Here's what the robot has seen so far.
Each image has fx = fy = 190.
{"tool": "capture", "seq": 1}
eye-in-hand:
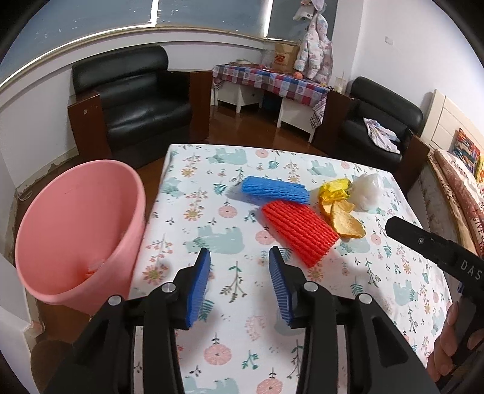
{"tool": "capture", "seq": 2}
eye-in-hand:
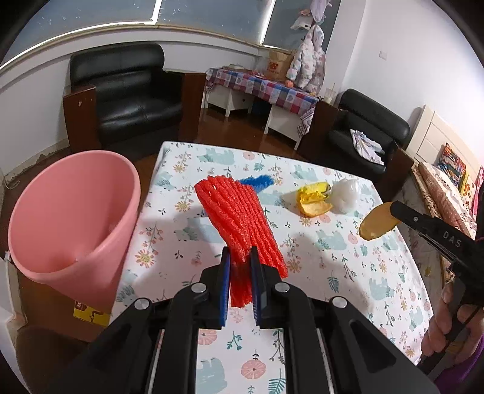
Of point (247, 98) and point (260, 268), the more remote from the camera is point (247, 98).
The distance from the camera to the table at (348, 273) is 22 cm.
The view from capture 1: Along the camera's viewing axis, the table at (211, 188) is 26 cm out.
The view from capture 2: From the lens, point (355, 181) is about 28 cm away.
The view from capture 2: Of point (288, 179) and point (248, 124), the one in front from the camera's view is point (288, 179).
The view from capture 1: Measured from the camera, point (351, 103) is 109 cm away.
